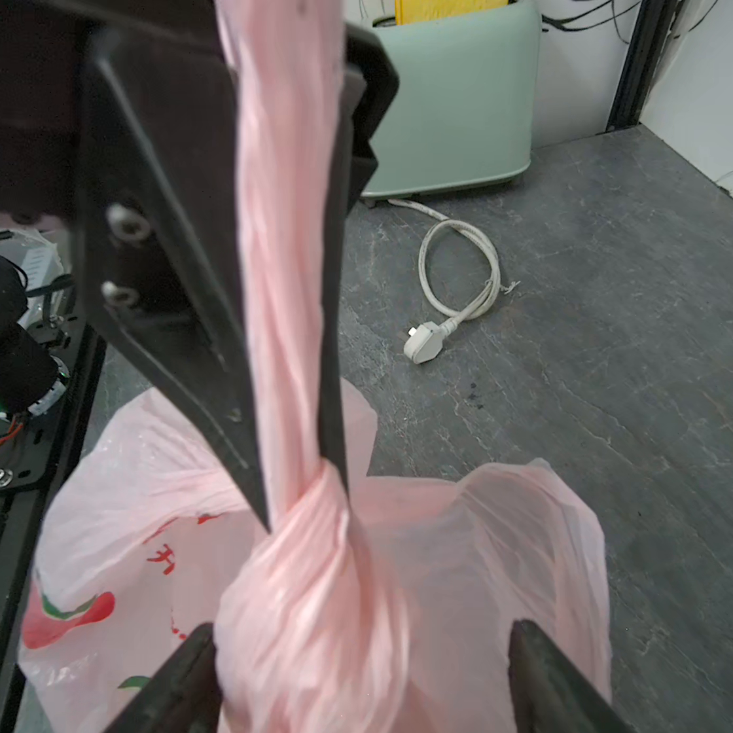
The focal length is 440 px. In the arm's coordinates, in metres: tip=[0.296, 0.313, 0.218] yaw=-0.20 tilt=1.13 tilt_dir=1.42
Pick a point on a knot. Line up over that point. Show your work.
Knot: pixel (315, 518)
Spot straight below the gripper: (369, 641)
Gap right in the picture: about -0.006 m
Gap up in the picture: about 0.010 m
Picture right, in the arm's axes = (cos(yaw), sin(yaw)) = (cos(-0.20), sin(-0.20)) = (0.980, -0.199)
Picture up, in the arm's axes = (-sin(yaw), cos(yaw)) = (0.199, 0.980)
Move = gap right * picture right + gap up * picture up = -0.006 * (0.980, -0.199) + 0.010 * (0.199, 0.980) = (-0.004, 0.011) m
New position = tip + move = (0.296, 0.313) + (-0.004, 0.011) = (0.292, 0.324) m
Length of the move = sqrt((-0.004)^2 + 0.011^2) = 0.012 m
Lined up already (within 0.02 m)? 0.012 < 0.02, so yes
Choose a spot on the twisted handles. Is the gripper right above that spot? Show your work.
Twisted handles: pixel (280, 273)
Spot straight below the gripper: (369, 641)
Gap right in the picture: about -0.009 m
Gap up in the picture: about 0.037 m
Picture right, in the arm's axes = (cos(yaw), sin(yaw)) = (cos(-0.20), sin(-0.20)) = (0.980, -0.199)
Picture up, in the arm's axes = (-sin(yaw), cos(yaw)) = (0.199, 0.980)
Move = gap right * picture right + gap up * picture up = -0.009 * (0.980, -0.199) + 0.037 * (0.199, 0.980) = (-0.001, 0.038) m
New position = tip + move = (0.296, 0.313) + (-0.001, 0.038) = (0.295, 0.351) m
Length of the move = sqrt((-0.001)^2 + 0.038^2) = 0.038 m
Lined up (within 0.02 m)? 0.038 >= 0.02, so no
